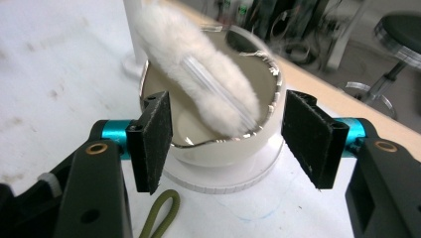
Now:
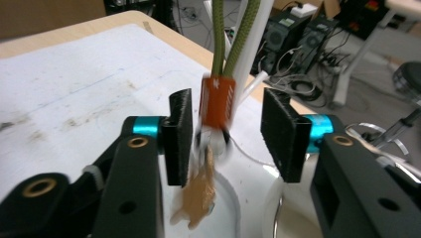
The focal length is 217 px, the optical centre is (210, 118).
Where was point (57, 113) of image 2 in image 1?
[17, 38]
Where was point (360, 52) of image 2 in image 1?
[358, 12]
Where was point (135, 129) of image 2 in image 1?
on the gripper
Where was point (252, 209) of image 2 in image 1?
hidden
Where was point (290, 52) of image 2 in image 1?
[284, 14]
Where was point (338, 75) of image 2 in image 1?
[336, 39]
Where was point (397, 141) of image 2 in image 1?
[383, 98]
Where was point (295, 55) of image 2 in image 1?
[290, 18]
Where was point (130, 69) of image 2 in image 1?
[88, 8]
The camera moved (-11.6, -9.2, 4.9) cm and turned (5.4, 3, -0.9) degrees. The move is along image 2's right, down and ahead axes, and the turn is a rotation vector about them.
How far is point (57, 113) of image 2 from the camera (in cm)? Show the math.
In image 1: (17, 38)
Lens distortion: small
Corrected for the turn = (17, 38) rotated by (-5.4, -3, 0.9) degrees = (3, 54)
Shift in y = 54 − 113 = -59 px
Pixels from centre = 54 − 118 = -64 px
Depth = (focal length × move down − pixels from centre × move ahead) ÷ shift = (217 × (-9.2) − (-64) × 4.9) ÷ (-59) = (-1996.4 − (-313.6)) ÷ (-59) = -1682.8 ÷ (-59) = 28.5 cm
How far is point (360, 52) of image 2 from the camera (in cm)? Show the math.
In image 1: (358, 12)
Lens distortion: small
Corrected for the turn = (358, 12) rotated by (-5.4, -3, 0.9) degrees = (338, 41)
Shift in x = 338 − 360 = -22 px
Pixels from centre = 338 − 210 = 128 px
Depth = (focal length × move right − pixels from centre × move ahead) ÷ shift = (217 × (-11.6) − 128 × 4.9) ÷ (-22) = (-2517.2 − 627.2) ÷ (-22) = -3144.4 ÷ (-22) = 142.9 cm
